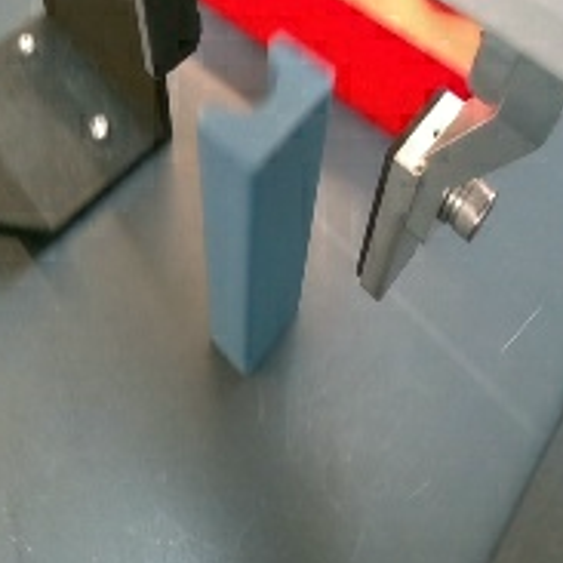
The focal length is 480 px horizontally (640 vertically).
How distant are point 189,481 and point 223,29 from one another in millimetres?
216

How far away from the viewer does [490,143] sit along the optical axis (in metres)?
0.100

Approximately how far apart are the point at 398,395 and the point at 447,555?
0.158 feet

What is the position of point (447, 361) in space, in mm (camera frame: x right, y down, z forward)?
(73, 26, 222)

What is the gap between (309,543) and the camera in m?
0.186

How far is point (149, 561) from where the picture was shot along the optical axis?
178 mm

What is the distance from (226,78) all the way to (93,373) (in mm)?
155

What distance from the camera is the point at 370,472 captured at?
0.199 m

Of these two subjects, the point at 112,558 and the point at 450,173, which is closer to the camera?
the point at 450,173

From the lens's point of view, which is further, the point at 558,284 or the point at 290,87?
the point at 558,284

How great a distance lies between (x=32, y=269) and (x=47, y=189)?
3.3 centimetres

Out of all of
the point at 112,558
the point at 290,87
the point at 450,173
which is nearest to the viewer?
the point at 450,173

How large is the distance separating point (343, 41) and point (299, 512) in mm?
182

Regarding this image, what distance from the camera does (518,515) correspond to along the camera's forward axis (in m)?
0.190

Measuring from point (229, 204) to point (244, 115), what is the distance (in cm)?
2.1

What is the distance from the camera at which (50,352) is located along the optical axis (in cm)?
20.6

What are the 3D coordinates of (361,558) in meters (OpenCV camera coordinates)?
(0.029, 0.077, 0.186)

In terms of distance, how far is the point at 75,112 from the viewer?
25.6 centimetres

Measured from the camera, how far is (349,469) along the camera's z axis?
0.652 feet

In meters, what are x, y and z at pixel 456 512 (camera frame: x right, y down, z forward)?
(0.067, 0.067, 0.196)

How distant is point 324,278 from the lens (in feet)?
0.768

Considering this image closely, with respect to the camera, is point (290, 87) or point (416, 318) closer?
point (290, 87)

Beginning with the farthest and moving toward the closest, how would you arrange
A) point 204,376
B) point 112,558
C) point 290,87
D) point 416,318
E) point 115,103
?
point 115,103 > point 416,318 > point 204,376 > point 112,558 > point 290,87
